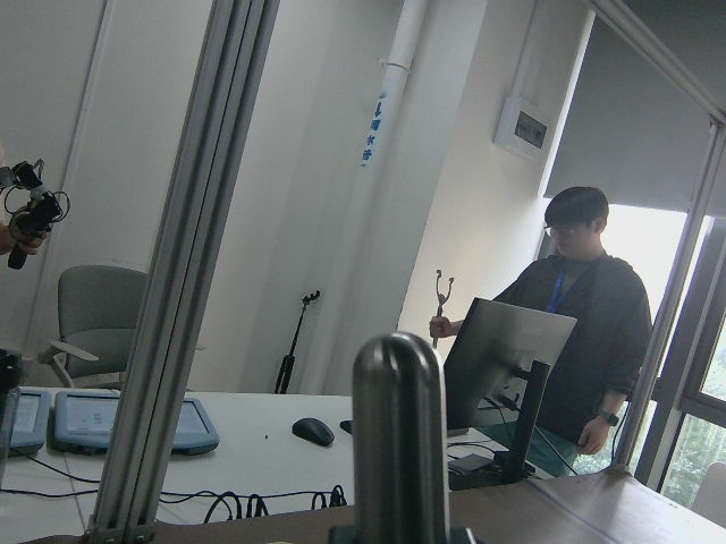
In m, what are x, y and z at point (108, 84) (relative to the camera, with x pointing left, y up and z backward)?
(1.080, 0.808, -2.228)

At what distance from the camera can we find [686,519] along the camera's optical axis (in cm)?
101.1

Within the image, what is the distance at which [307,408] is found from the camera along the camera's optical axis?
1.248 metres

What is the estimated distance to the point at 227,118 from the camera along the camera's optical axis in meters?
0.546

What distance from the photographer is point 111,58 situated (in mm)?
2212

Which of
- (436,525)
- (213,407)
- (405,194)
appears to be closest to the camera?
(436,525)

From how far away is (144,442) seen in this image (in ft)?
1.927

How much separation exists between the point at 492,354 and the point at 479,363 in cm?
4.6

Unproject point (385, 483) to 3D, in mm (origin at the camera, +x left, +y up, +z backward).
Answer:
(-4, -41, -105)

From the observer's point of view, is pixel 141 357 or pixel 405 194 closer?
pixel 141 357

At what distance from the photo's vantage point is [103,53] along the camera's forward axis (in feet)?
7.200

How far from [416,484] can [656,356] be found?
5.454 ft

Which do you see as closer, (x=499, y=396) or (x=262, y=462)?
(x=262, y=462)

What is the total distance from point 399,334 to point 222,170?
1.580ft

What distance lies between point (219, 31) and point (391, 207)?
2272 millimetres

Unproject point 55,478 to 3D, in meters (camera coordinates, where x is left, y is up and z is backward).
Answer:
(0.444, -0.294, -0.756)

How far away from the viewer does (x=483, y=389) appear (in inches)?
46.73

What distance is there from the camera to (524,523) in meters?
0.827

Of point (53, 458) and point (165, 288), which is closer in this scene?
point (165, 288)

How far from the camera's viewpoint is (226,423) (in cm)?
106.0

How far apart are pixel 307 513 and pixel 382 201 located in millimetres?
2292

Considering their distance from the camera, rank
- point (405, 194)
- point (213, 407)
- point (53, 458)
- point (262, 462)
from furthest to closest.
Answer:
point (405, 194) > point (213, 407) > point (262, 462) > point (53, 458)

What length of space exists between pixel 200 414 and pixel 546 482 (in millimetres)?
676
